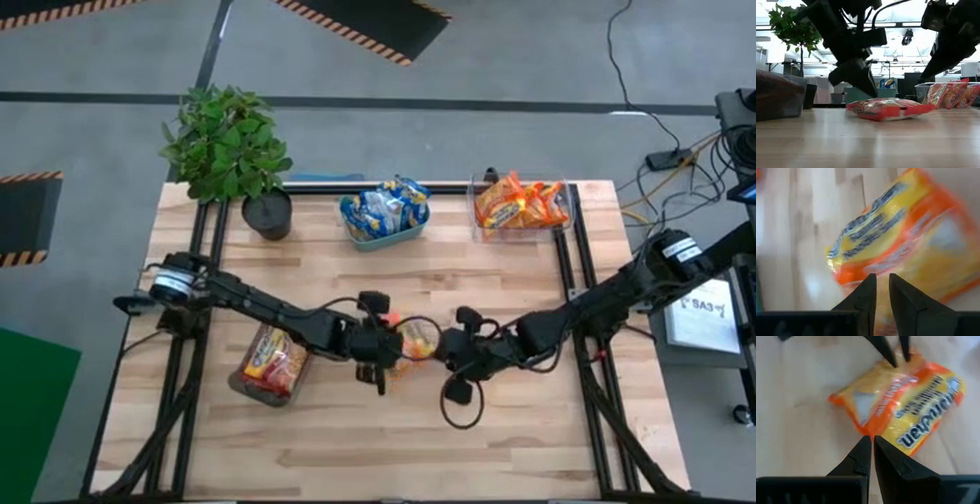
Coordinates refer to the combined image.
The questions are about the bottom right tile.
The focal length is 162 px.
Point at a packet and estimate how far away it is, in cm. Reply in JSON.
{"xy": [904, 407], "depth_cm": 15.5}
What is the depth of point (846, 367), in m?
0.221
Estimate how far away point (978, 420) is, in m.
0.183
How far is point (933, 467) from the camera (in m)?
0.167
